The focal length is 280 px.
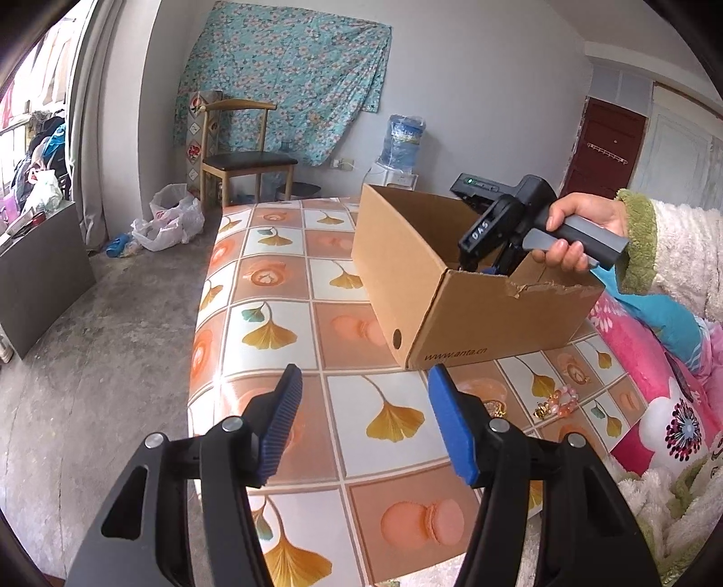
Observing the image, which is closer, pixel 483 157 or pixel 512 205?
pixel 512 205

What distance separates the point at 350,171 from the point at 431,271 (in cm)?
192.0

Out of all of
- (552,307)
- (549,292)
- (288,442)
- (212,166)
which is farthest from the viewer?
(212,166)

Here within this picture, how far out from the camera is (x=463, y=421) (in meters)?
0.079

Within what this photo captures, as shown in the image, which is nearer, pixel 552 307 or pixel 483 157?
pixel 552 307

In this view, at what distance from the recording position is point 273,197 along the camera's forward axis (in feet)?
5.366

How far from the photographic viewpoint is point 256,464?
0.064m

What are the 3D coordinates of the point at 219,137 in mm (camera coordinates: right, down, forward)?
(-930, -1087, 1399)

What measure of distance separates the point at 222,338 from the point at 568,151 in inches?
138.16

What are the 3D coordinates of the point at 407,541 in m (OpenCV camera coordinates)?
(0.030, 0.157, 0.131)

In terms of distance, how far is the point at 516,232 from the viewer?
0.246 m

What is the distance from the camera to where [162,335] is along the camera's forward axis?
0.762 meters

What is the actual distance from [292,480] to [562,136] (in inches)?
134.08

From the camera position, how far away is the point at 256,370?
0.222m

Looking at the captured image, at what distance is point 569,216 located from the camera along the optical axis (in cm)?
21.4

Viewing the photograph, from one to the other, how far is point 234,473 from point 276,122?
1966 mm

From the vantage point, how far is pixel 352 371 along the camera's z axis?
244 millimetres
